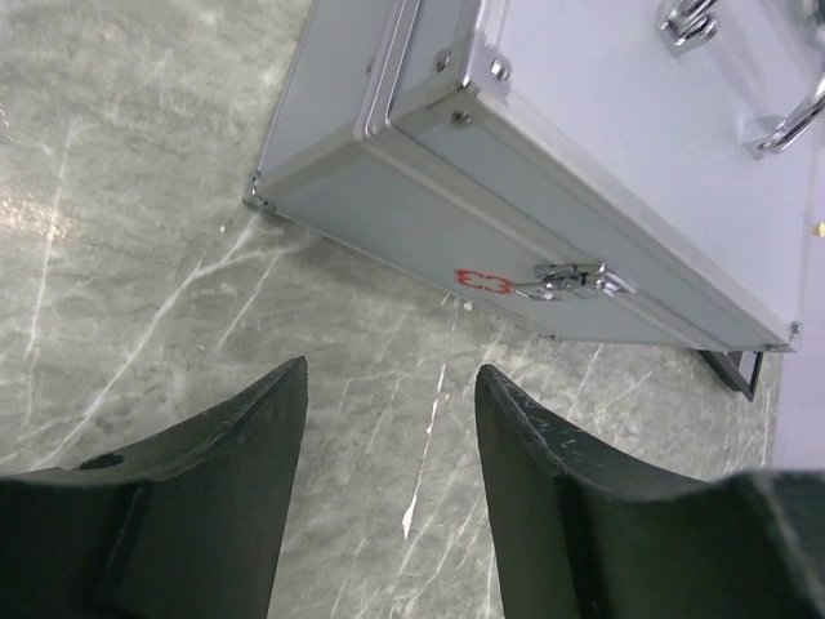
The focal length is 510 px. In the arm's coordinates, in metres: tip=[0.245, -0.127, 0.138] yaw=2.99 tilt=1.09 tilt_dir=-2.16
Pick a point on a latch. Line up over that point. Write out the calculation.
Latch: at (574, 277)
Spot straight below the gripper: (240, 356)
Error right in the image ≈ 0.105 m
Error up in the image ≈ 0.037 m
Image right, in the arm's axes = (cos(yaw), sin(yaw)) = (cos(2.99), sin(2.99)) = (-0.989, 0.151)
Image up, in the arm's axes = (-sin(yaw), cos(yaw)) = (-0.151, -0.989)
Move = error right × image right + error up × image up = 0.105 × (-0.989, 0.151) + 0.037 × (-0.151, -0.989) = (-0.109, -0.021) m
Target = tip + move = (0.245, -0.127) + (-0.109, -0.021) = (0.136, -0.148) m
Distance to move = √((-0.109)² + (-0.021)²) = 0.111 m
Lined up to begin with (within 0.02 m)? 0.111 ≥ 0.02, so no
